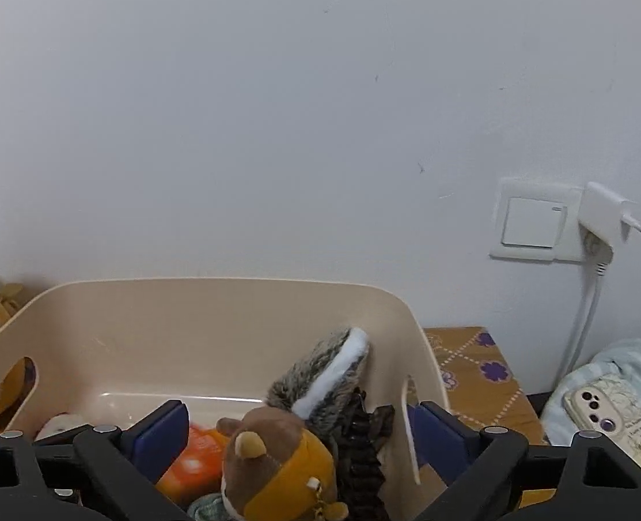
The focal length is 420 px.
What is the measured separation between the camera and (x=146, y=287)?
1.055ft

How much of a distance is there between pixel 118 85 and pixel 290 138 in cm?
17.2

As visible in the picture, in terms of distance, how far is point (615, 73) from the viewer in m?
0.36

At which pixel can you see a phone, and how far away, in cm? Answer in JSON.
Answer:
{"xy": [626, 434], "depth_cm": 31.3}

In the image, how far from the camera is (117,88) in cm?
35.0

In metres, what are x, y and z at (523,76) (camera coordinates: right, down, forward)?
(0.201, -0.187, 0.367)

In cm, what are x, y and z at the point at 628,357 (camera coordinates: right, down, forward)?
(34.4, 9.7, 38.1)

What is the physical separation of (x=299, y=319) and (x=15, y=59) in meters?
0.39

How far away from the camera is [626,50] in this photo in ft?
1.15

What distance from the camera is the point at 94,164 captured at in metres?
0.38

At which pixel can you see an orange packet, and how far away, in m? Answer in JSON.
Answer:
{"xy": [194, 460], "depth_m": 0.243}

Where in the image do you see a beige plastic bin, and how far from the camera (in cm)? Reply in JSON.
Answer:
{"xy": [217, 296], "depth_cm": 32.5}

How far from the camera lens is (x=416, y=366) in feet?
0.86

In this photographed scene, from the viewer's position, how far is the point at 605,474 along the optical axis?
69mm

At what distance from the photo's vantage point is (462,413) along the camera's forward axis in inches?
14.09

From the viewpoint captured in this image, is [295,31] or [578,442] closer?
[578,442]

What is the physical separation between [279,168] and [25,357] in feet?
0.92

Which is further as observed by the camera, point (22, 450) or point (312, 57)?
point (312, 57)

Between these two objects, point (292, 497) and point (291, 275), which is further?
point (291, 275)

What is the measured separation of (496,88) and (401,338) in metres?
0.27

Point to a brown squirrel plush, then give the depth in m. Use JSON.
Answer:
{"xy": [275, 463], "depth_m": 0.196}
